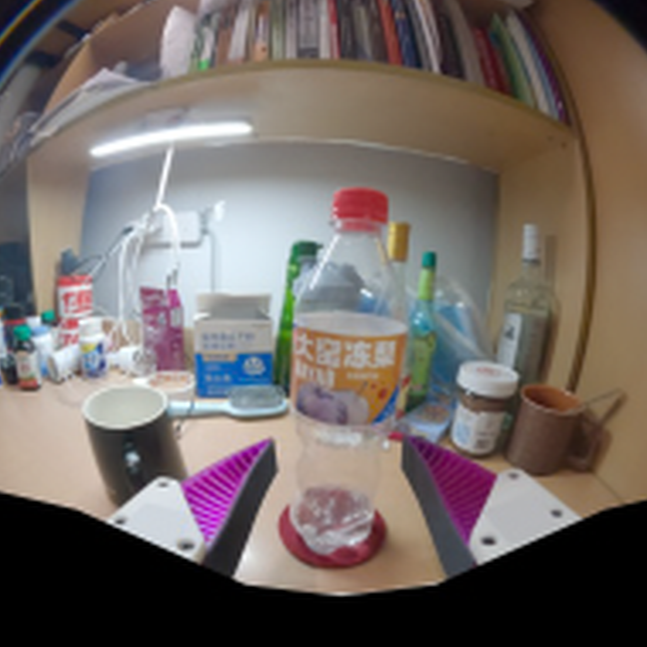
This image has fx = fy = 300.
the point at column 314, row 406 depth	15 cm
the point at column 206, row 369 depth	45 cm
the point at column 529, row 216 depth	42 cm
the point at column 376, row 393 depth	14 cm
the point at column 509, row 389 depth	29 cm
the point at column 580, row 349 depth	30 cm
